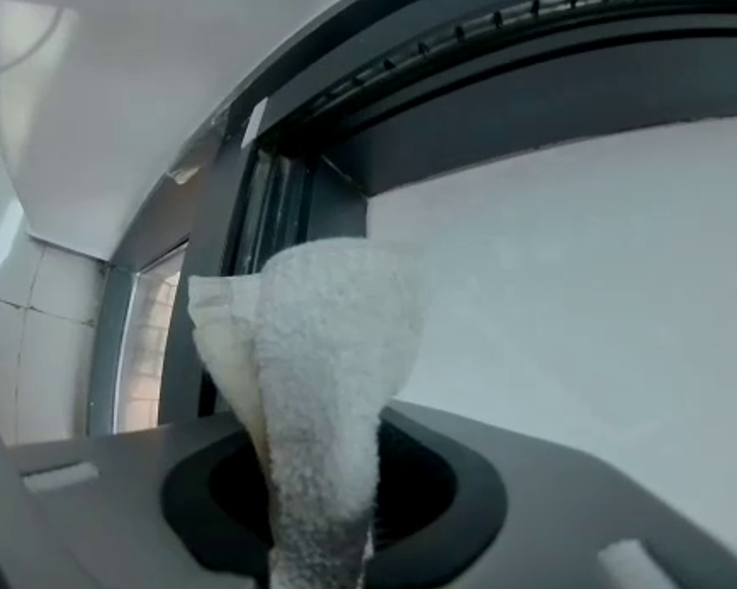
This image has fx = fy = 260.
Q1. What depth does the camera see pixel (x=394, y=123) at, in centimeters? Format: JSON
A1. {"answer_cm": 11.4}

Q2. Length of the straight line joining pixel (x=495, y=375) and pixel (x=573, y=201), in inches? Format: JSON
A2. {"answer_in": 3.9}

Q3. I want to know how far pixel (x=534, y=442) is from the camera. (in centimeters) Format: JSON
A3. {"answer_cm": 7.1}

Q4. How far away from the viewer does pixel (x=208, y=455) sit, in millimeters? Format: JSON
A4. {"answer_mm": 59}

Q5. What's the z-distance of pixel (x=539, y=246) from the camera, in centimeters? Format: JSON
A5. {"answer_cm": 11.7}

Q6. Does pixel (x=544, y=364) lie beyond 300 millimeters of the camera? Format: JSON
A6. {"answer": false}

